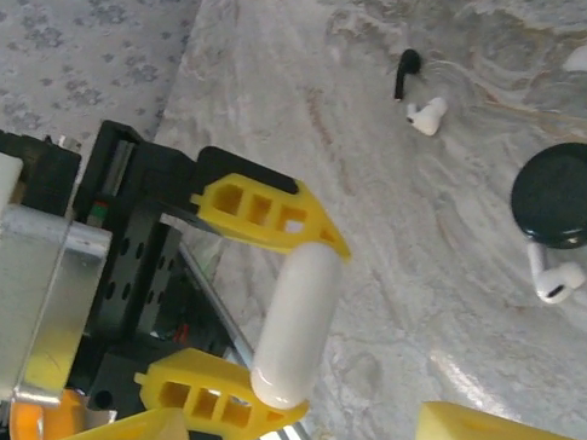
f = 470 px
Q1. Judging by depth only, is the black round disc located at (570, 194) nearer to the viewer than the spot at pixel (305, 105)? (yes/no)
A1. yes

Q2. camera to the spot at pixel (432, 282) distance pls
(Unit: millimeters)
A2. 279 millimeters or so.

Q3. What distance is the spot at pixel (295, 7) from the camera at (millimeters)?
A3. I'd say 449 millimeters.

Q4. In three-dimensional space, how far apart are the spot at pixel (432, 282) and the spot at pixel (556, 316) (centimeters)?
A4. roughly 7.2 centimeters

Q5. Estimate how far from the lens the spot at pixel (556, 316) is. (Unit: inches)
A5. I'd estimate 8.7 inches.

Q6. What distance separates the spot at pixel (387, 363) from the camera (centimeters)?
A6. It's roughly 29.5 centimeters from the lens.

